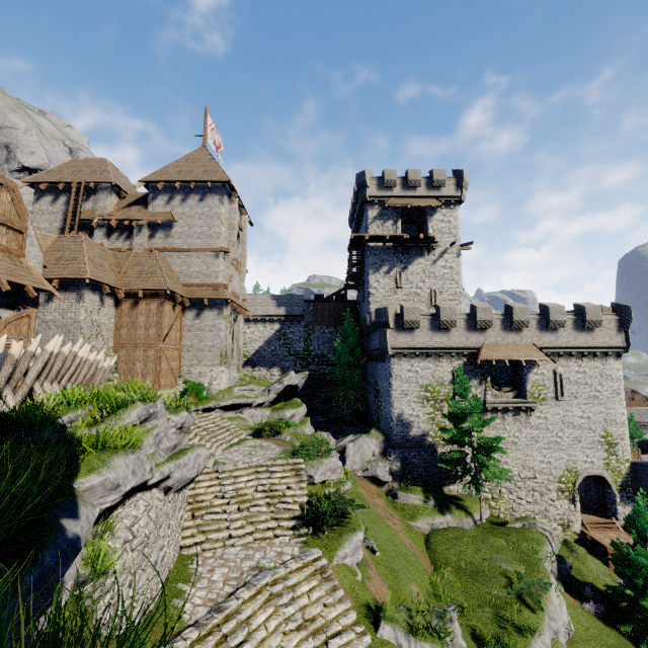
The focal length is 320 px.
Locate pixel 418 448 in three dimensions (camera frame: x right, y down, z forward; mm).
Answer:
(7665, 10043, 26234)

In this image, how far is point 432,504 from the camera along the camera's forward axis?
22.8m

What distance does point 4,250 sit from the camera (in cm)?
1362

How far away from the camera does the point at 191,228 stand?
2489 cm

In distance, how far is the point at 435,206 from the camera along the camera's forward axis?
1350 inches

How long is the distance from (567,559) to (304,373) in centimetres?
2398

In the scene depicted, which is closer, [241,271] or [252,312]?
[241,271]

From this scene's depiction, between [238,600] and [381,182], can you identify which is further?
[381,182]

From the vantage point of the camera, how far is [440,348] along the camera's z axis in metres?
26.9

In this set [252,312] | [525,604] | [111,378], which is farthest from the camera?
[252,312]

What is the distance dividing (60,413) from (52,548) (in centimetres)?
535

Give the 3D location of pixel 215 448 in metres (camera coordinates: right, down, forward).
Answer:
(-5.82, 6.63, 17.31)

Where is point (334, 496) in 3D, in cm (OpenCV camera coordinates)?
(45, 727, 1364)

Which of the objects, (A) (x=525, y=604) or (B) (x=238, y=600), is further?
(A) (x=525, y=604)

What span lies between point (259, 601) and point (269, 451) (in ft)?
27.4

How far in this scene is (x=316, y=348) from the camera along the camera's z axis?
4038cm

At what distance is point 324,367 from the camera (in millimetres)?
40125

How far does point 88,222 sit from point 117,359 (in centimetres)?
1203

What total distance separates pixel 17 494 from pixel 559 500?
33.7m

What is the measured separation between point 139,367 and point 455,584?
2179 centimetres

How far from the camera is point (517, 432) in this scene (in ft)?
87.0

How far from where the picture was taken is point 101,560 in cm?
682

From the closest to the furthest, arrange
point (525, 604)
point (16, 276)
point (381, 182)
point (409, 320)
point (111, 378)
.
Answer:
1. point (16, 276)
2. point (525, 604)
3. point (111, 378)
4. point (409, 320)
5. point (381, 182)
